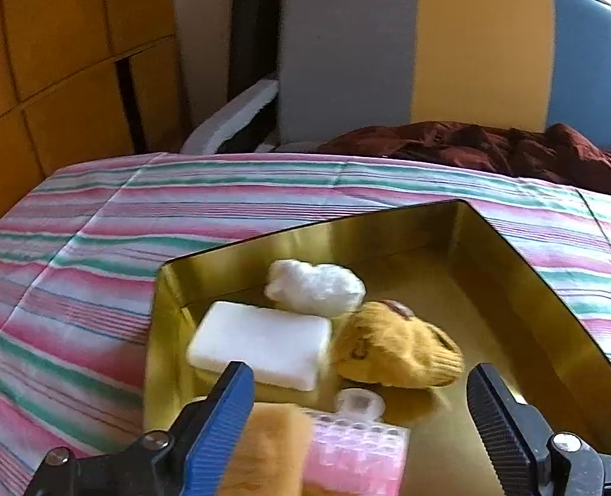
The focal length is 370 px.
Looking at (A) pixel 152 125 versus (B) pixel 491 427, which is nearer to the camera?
(B) pixel 491 427

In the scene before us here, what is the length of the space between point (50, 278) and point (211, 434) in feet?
1.362

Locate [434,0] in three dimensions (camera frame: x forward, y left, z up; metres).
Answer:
(0.763, -0.311, 0.665)

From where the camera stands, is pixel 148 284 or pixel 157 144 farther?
pixel 157 144

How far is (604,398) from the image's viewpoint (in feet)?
0.534

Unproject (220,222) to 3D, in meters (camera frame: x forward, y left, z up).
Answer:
(0.414, 0.098, 0.030)

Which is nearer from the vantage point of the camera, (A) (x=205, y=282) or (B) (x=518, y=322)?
(B) (x=518, y=322)

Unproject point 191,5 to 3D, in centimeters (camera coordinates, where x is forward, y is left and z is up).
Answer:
(112.2, 46.6, 91.9)

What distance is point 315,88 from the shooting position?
959 mm

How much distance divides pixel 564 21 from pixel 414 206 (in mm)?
909

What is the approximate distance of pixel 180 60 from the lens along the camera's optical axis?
4.103 ft

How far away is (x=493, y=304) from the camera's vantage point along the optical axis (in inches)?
10.95

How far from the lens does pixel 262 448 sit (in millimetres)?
142

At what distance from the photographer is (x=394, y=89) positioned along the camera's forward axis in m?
0.898

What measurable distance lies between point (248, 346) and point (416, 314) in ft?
0.443

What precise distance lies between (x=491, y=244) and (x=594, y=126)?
0.876 m

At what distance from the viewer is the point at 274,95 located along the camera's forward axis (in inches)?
38.80

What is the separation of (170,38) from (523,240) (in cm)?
135.0

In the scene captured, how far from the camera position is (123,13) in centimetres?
87.8

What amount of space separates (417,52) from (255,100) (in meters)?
0.440

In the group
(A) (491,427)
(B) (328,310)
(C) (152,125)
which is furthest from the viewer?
(C) (152,125)

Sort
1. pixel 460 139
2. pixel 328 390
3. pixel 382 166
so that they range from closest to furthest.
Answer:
pixel 328 390
pixel 382 166
pixel 460 139

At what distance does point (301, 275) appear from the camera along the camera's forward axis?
280 mm
